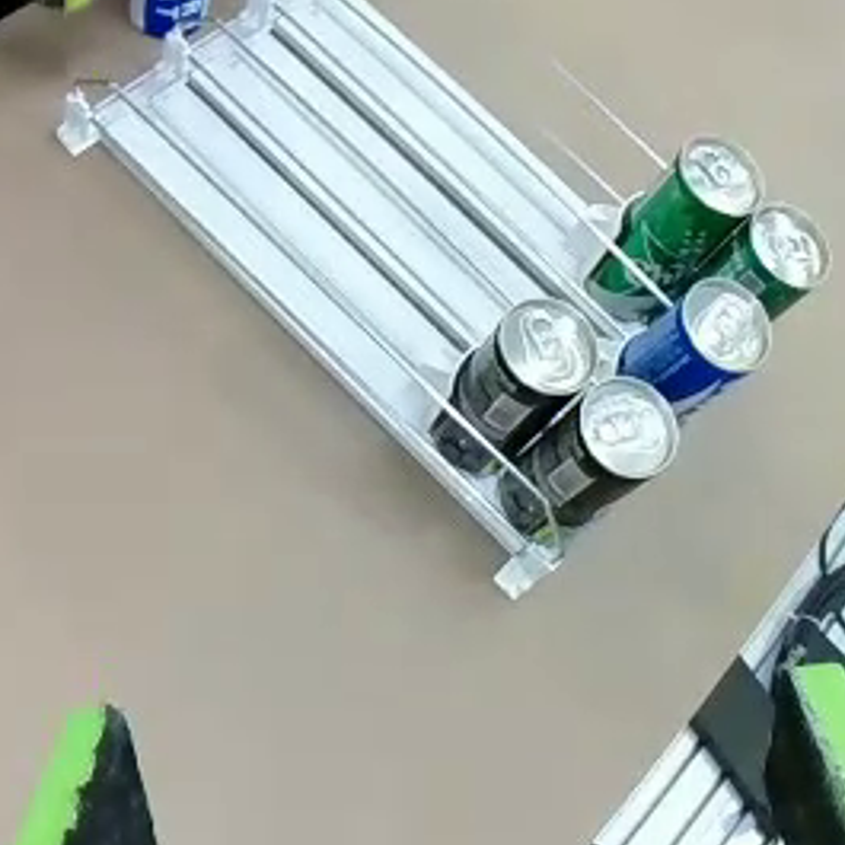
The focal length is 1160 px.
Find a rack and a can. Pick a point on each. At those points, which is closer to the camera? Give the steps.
Rack: pixel (304, 141), depth ~ 70.3 cm
Can: pixel (540, 358), depth ~ 54.0 cm
Comparison: 54.0 < 70.3
Closer: can
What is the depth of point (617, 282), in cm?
68.4
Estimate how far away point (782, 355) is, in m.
0.740
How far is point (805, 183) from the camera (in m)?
0.813
